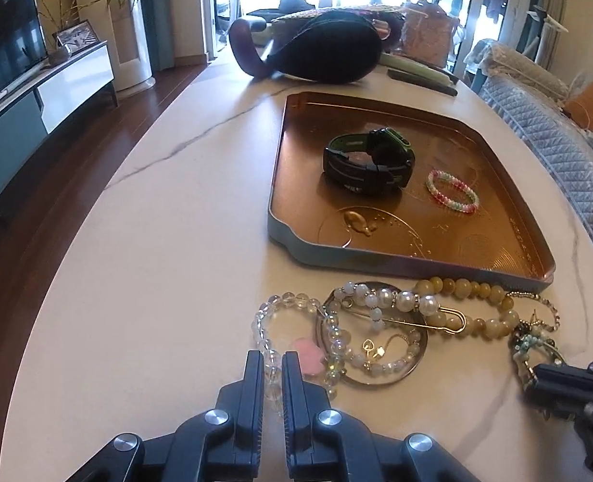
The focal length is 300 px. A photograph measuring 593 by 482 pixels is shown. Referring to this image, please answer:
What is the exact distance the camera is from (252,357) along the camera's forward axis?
0.352ft

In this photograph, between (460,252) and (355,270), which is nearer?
(355,270)

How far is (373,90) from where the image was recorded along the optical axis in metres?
0.41

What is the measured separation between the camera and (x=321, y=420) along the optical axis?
0.240ft

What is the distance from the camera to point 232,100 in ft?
1.11

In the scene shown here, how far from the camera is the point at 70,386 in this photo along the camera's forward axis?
0.11 metres

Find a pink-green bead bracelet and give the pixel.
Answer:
(452,192)

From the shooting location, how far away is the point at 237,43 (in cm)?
32.9

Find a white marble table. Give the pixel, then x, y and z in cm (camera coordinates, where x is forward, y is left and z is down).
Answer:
[173, 269], at (17.0, 7.5, 1.6)

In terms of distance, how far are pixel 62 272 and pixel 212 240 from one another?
115mm

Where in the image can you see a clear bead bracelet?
(294, 305)

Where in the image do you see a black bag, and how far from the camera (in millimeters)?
(327,52), 344 millimeters

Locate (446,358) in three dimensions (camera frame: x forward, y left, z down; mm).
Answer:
(147, -89, 64)

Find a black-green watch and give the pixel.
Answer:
(368, 160)

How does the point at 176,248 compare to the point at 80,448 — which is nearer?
the point at 80,448

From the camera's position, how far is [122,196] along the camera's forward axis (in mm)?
212

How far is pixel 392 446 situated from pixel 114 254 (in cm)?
19.4

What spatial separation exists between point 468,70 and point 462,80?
0.11 meters

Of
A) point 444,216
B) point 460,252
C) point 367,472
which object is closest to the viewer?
point 367,472

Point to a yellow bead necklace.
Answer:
(476, 293)

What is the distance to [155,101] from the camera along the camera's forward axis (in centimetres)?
132.1

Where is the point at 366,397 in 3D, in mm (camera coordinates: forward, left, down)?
(130, -37, 77)

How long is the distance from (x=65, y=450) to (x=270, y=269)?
0.16 m
